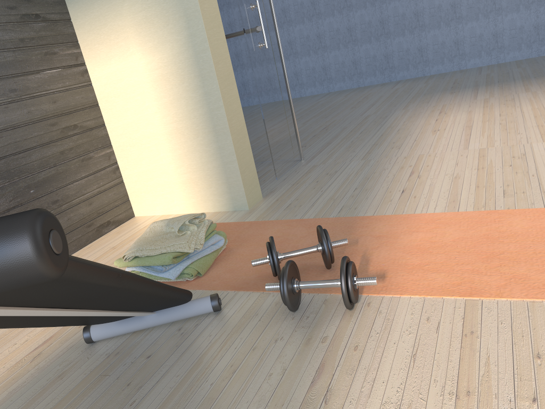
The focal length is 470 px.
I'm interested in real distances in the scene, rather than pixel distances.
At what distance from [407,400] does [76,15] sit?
2709 millimetres

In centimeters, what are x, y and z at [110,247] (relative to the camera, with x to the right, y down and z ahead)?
(-92, 24, 269)

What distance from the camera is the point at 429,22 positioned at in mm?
6771

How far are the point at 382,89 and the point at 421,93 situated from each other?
45.8 inches

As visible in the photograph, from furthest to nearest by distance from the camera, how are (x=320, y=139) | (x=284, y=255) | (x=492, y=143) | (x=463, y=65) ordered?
(x=463, y=65) → (x=320, y=139) → (x=492, y=143) → (x=284, y=255)

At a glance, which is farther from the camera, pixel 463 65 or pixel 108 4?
pixel 463 65

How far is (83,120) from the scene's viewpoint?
2.84m

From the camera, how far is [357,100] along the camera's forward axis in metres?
6.15

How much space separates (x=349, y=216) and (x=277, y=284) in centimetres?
84

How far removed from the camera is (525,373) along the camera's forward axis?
1.14 m

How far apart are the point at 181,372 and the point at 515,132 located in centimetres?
274

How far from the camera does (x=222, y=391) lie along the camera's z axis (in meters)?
1.32

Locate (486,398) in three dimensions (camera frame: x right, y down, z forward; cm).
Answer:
(50, 45, 109)

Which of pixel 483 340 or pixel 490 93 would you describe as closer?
pixel 483 340

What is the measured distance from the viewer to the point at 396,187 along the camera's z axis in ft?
8.56

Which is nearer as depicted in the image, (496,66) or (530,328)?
(530,328)

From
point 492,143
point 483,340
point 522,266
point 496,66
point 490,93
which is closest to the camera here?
point 483,340

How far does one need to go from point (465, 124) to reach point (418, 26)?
12.5ft

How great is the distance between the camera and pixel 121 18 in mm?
2657

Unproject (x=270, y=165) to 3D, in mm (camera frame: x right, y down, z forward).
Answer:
(-19, -311, 3753)

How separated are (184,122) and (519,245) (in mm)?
1853

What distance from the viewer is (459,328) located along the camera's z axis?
1353mm

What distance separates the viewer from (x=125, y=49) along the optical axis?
8.94 feet
